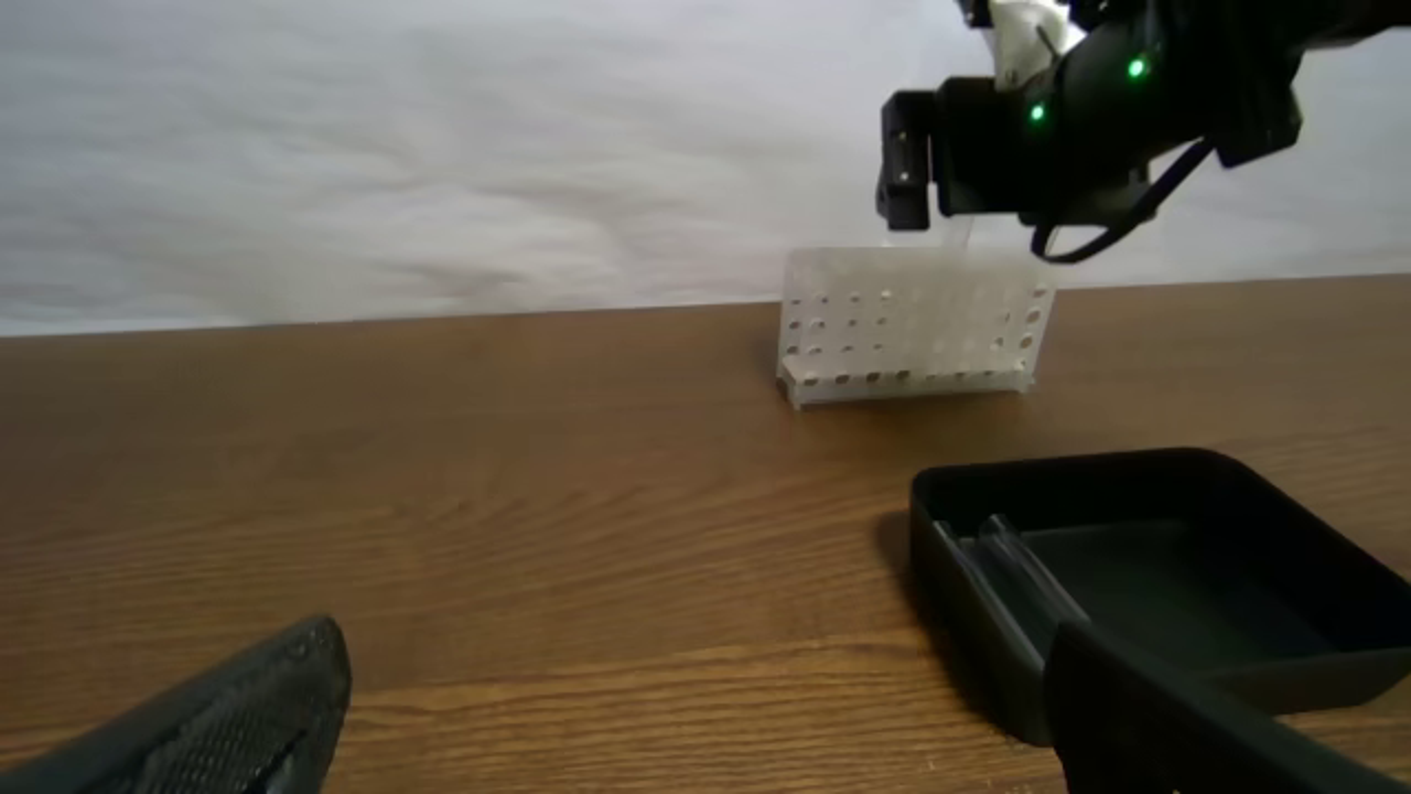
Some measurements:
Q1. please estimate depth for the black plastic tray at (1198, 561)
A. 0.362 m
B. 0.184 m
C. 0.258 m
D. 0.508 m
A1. A

